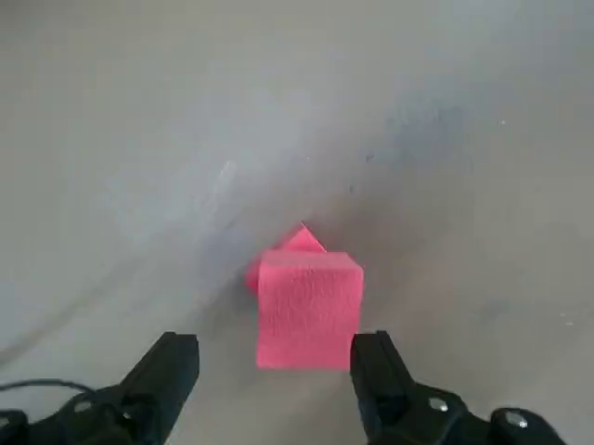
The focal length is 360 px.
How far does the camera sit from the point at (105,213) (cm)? Roughly 31.1 cm.
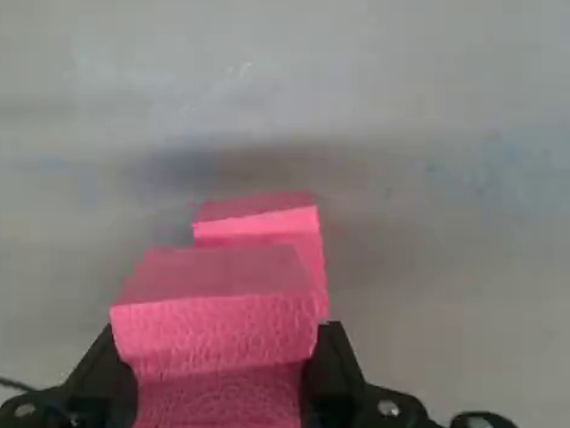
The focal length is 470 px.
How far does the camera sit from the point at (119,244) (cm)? Roughly 28.3 cm.
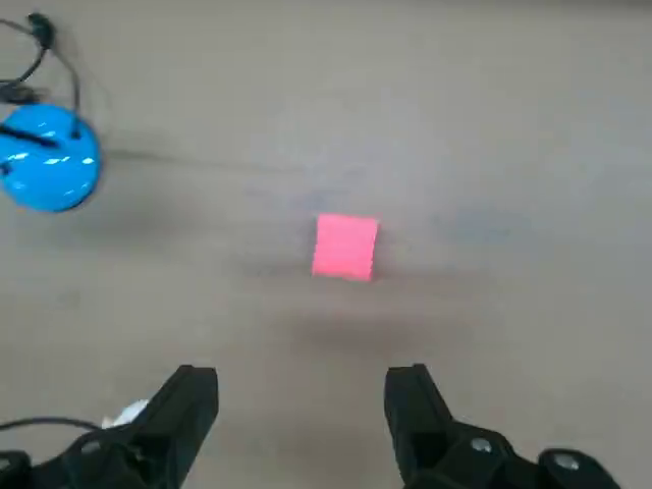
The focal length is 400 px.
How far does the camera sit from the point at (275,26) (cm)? Roughly 49.9 cm.
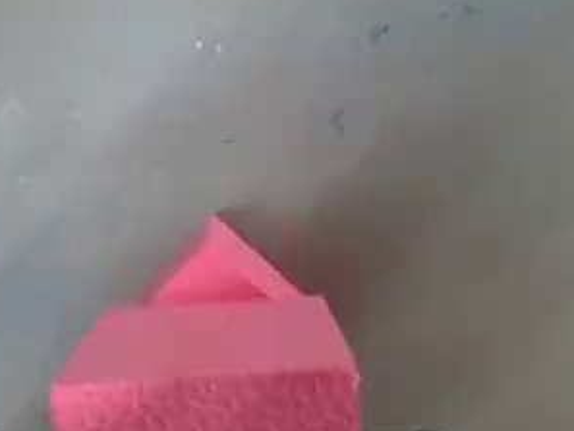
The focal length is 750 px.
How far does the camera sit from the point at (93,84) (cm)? Roughly 25.2 cm.
